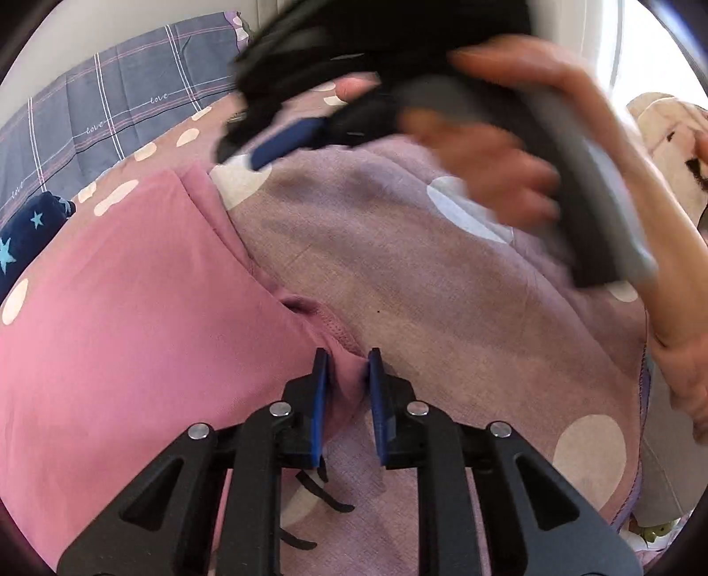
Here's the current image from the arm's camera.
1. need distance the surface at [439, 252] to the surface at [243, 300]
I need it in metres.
0.110 metres.
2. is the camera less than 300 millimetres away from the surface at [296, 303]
Yes.
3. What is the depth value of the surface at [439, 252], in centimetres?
15.1 centimetres.
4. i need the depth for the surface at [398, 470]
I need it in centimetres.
9.2 centimetres.
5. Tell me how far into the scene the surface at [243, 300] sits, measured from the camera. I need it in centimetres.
12.9 centimetres.
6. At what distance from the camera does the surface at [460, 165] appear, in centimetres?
9.1 centimetres.
